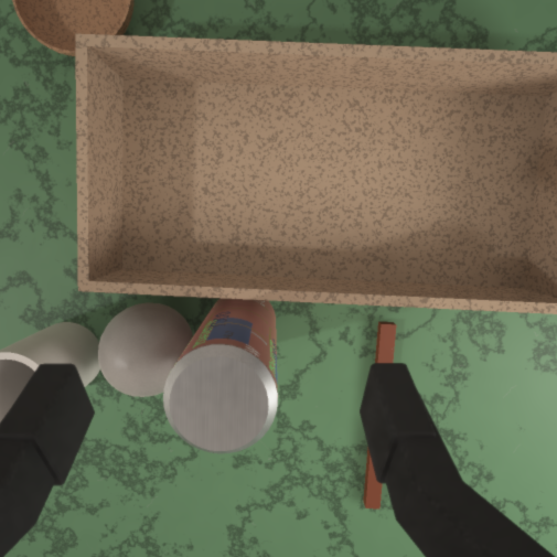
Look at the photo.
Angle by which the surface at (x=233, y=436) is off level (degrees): 0
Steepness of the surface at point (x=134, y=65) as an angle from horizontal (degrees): 90
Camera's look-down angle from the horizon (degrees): 80
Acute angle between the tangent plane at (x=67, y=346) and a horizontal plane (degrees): 90
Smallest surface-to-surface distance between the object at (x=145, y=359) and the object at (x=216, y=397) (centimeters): 0.9
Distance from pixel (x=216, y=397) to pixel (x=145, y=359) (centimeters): 9.0
